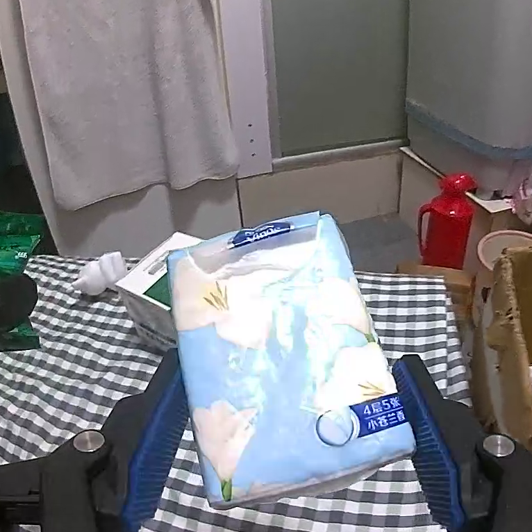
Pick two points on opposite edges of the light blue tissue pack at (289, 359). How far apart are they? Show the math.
Actual size ≈ 4.8 cm
Edges: (186, 388), (376, 336)
Size in pixels = sqrt((376 - 186)^2 + (388 - 336)^2) = 197 px
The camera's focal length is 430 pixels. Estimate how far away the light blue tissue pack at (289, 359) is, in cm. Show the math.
Distance = focal length * actual size / size in pixels = 430 * 4.8 / 197 = 10.5 cm
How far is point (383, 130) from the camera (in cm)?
139.4
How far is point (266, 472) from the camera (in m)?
0.086
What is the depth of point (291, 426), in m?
0.091
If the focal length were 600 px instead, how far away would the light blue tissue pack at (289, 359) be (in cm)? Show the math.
Distance = focal length * actual size / size in pixels = 600 * 4.8 / 197 = 14.6 cm
